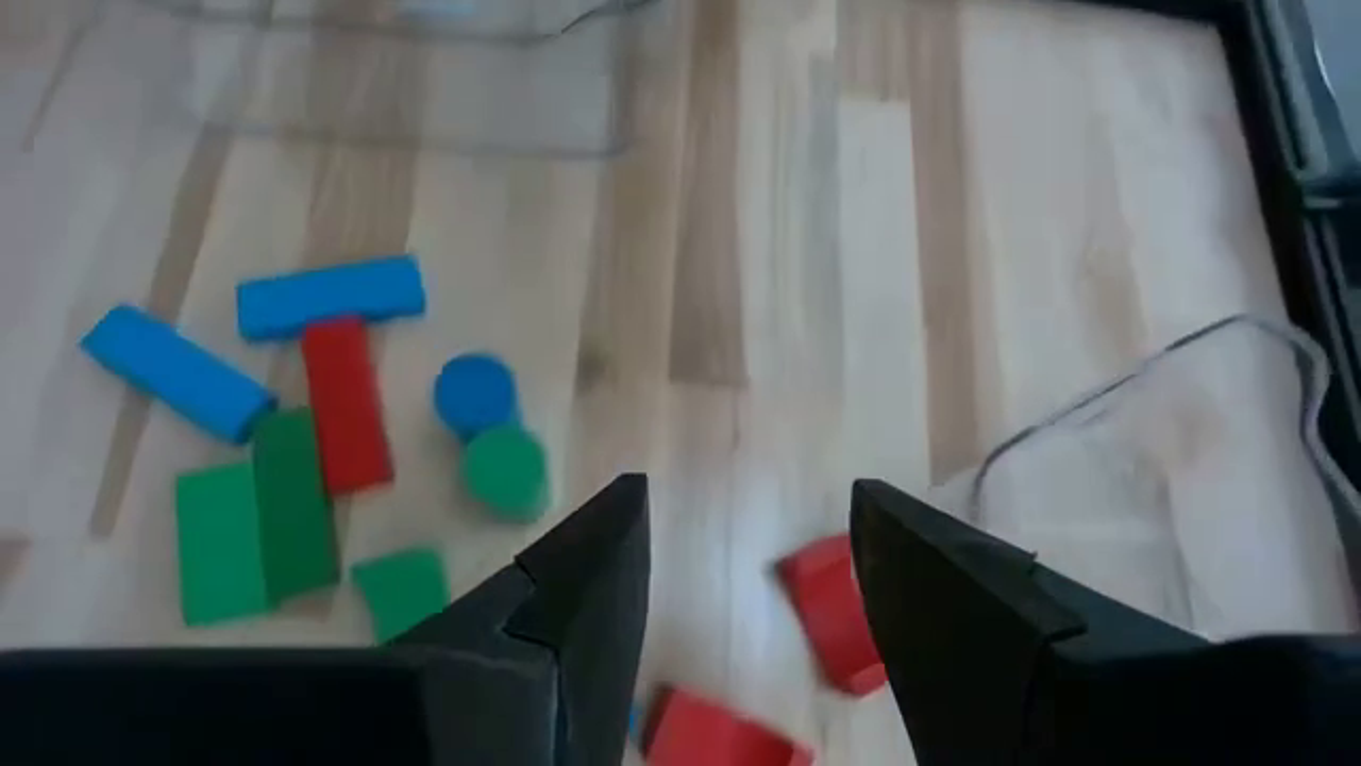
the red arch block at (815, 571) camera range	11.2 inches
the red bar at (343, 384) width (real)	1.0 inches
